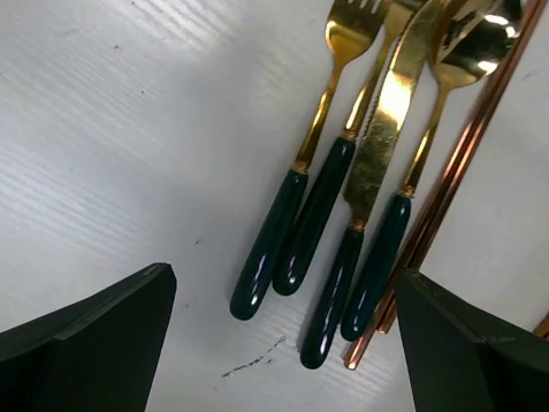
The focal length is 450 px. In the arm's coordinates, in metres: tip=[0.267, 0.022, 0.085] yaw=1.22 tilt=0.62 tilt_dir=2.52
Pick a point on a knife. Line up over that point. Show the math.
Knife: at (389, 100)
Going straight down, the gripper lands at: (260, 219)
Error right in the image ~ 0.061 m
Error up in the image ~ 0.054 m
Image right, in the arm's axes = (cos(yaw), sin(yaw)) = (cos(1.22), sin(1.22)) = (0.344, 0.939)
Image up, in the arm's axes = (-sin(yaw), cos(yaw)) = (-0.939, 0.344)
Move = error right * image right + error up * image up = 0.061 * (0.344, 0.939) + 0.054 * (-0.939, 0.344) = (-0.030, 0.076) m
New position = tip + move = (0.267, 0.022) + (-0.030, 0.076) = (0.237, 0.098) m
Length of the move = sqrt((-0.030)**2 + 0.076**2) = 0.082 m
Lined up already (within 0.02 m)? 0.082 >= 0.02, so no
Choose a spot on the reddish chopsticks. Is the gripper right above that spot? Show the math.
Reddish chopsticks: at (487, 117)
Going straight down, the gripper lands at: (260, 219)
Error right in the image ~ 0.111 m
Error up in the image ~ 0.047 m
Image right, in the arm's axes = (cos(yaw), sin(yaw)) = (cos(1.22), sin(1.22)) = (0.344, 0.939)
Image up, in the arm's axes = (-sin(yaw), cos(yaw)) = (-0.939, 0.344)
Move = error right * image right + error up * image up = 0.111 * (0.344, 0.939) + 0.047 * (-0.939, 0.344) = (-0.006, 0.120) m
New position = tip + move = (0.267, 0.022) + (-0.006, 0.120) = (0.261, 0.142) m
Length of the move = sqrt((-0.006)**2 + 0.120**2) = 0.120 m
Lined up (within 0.02 m)? 0.120 >= 0.02, so no
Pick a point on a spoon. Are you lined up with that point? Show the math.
Spoon: at (481, 22)
Going straight down, the gripper lands at: (260, 219)
Error right in the image ~ 0.092 m
Error up in the image ~ 0.087 m
Image right, in the arm's axes = (cos(yaw), sin(yaw)) = (cos(1.22), sin(1.22)) = (0.344, 0.939)
Image up, in the arm's axes = (-sin(yaw), cos(yaw)) = (-0.939, 0.344)
Move = error right * image right + error up * image up = 0.092 * (0.344, 0.939) + 0.087 * (-0.939, 0.344) = (-0.050, 0.116) m
New position = tip + move = (0.267, 0.022) + (-0.050, 0.116) = (0.217, 0.138) m
Length of the move = sqrt((-0.050)**2 + 0.116**2) = 0.126 m
Lined up (within 0.02 m)? 0.126 >= 0.02, so no
